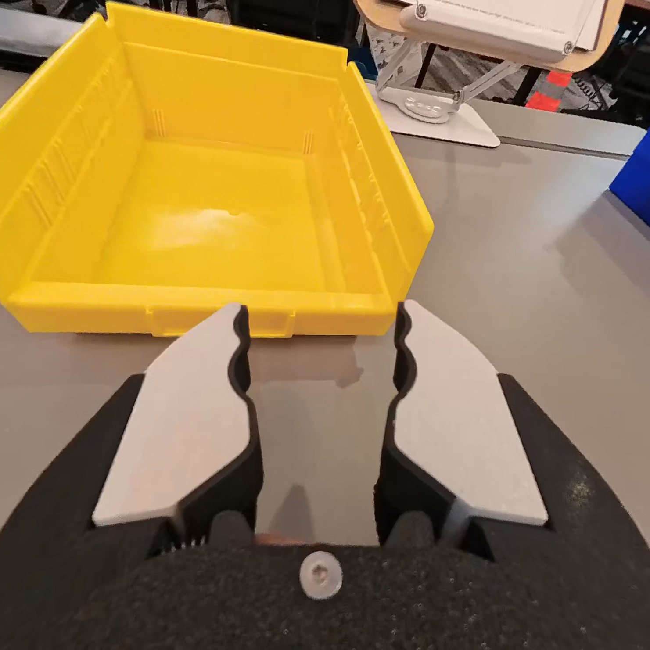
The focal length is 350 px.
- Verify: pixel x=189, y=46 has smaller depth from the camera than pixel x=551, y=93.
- Yes
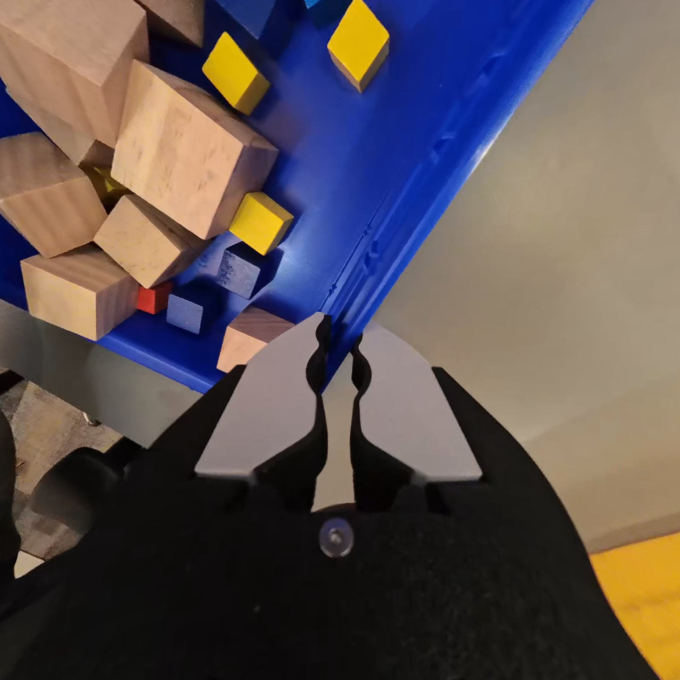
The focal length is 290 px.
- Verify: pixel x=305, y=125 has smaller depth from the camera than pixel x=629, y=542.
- Yes
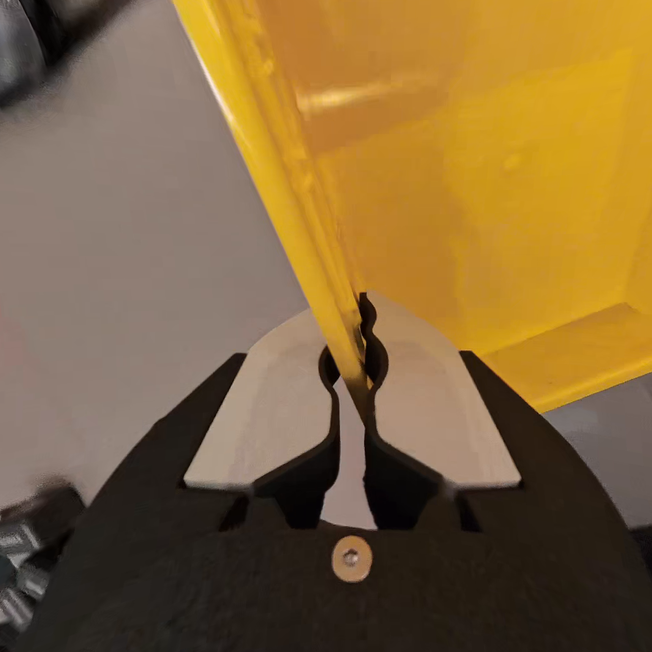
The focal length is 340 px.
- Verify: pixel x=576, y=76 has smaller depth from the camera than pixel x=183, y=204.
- Yes
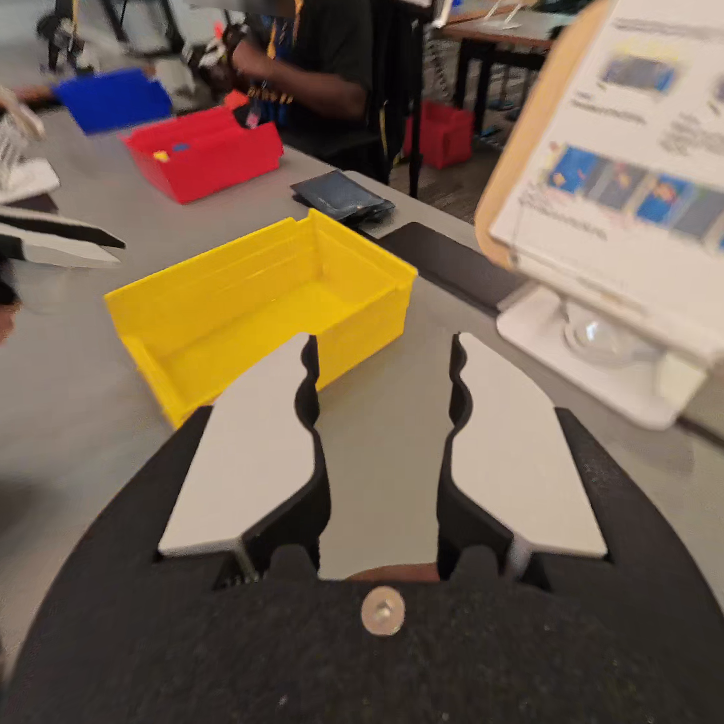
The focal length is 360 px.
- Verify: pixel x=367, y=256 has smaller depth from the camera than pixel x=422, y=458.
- No
